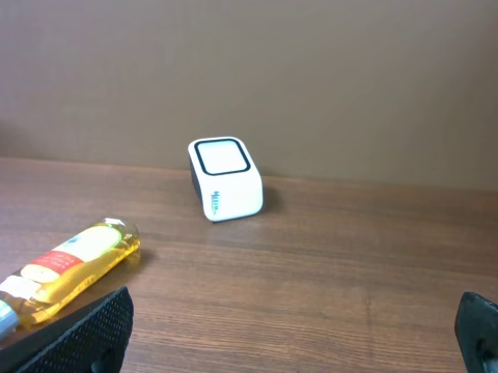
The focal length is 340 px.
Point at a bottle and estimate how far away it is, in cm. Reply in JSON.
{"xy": [40, 288], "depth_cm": 29.9}
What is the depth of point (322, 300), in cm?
35.2
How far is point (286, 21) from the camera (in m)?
0.516
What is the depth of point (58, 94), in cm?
60.0
